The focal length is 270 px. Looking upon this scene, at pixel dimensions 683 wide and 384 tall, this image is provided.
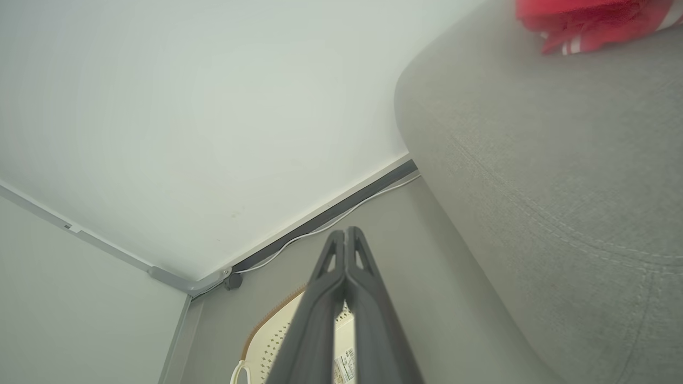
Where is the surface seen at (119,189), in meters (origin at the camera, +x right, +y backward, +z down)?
(-0.660, -0.771, -0.007)

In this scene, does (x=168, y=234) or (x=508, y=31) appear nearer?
(x=508, y=31)

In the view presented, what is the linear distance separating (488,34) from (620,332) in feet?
1.21

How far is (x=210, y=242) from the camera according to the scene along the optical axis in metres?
0.95

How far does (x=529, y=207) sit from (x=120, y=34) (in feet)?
2.62

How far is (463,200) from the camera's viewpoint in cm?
30.0

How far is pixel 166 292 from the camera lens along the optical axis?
944 millimetres

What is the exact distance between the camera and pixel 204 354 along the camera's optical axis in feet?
2.79

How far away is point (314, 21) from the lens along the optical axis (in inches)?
23.71

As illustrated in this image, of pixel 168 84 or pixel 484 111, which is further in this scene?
pixel 168 84

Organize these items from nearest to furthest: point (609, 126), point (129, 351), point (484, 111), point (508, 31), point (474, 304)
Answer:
1. point (609, 126)
2. point (484, 111)
3. point (508, 31)
4. point (474, 304)
5. point (129, 351)

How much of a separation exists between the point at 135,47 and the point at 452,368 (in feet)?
3.01

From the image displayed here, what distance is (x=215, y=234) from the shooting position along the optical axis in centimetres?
92.4

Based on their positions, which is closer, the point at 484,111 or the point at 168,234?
the point at 484,111

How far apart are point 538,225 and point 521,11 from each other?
7.51 inches

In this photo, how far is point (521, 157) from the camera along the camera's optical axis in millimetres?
227

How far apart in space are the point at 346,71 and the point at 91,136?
26.69 inches

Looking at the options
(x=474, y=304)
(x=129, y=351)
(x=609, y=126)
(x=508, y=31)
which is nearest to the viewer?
(x=609, y=126)

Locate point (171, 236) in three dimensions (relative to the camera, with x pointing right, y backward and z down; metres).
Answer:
(-0.593, -0.899, 0.154)

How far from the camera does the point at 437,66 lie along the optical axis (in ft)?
1.38

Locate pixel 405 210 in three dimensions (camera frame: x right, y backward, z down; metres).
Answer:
(0.186, -0.772, 0.055)

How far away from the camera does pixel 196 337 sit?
93.4 centimetres

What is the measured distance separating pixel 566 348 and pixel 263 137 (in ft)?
2.40
